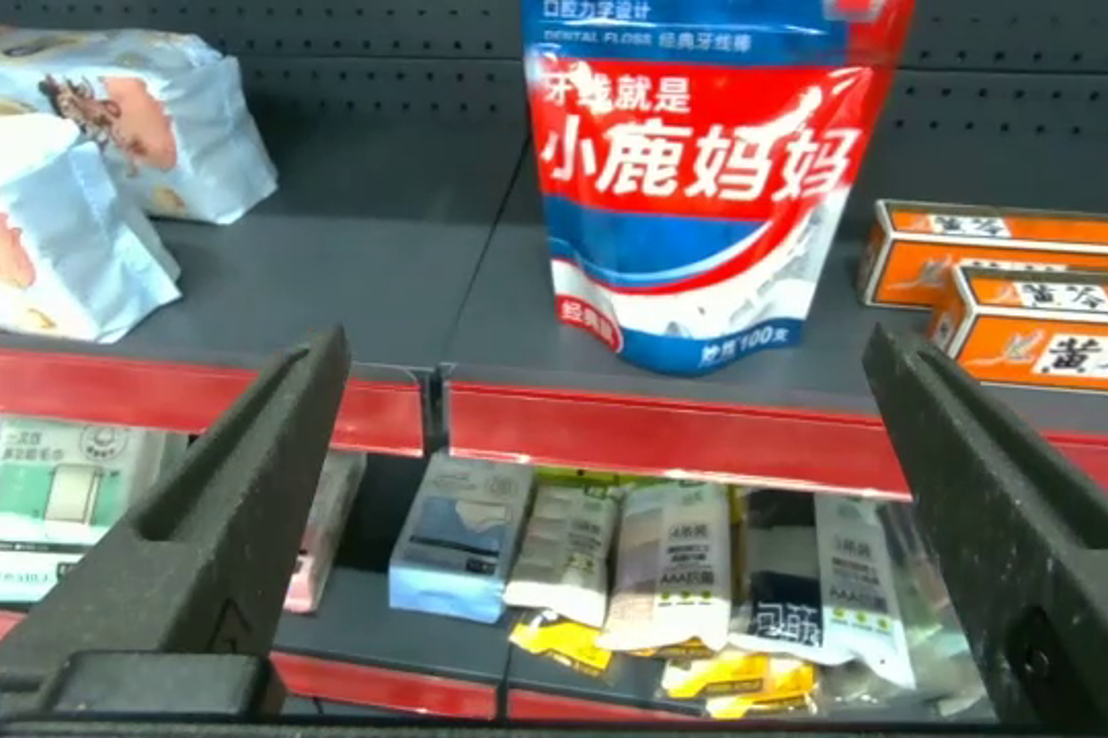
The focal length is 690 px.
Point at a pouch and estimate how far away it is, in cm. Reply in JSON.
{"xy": [696, 175], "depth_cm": 29.1}
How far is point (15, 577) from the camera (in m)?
0.714
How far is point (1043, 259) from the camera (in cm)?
32.2
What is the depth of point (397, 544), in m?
0.694
